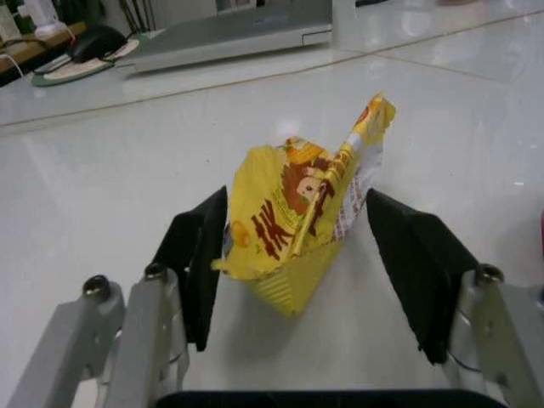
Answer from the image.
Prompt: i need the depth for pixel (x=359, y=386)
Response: Around 4 inches.

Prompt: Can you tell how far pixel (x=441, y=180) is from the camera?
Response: It's 6 inches away.

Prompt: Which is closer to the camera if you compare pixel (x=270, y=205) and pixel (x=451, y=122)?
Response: Going with pixel (x=270, y=205).

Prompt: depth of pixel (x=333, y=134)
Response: About 8 inches from the camera.

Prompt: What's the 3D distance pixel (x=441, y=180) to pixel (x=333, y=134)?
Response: It's about 3 inches.

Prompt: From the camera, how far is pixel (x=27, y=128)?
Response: Roughly 13 inches.

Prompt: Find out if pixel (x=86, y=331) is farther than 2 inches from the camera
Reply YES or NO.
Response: YES

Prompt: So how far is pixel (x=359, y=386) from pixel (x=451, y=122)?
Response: Estimated: 6 inches.

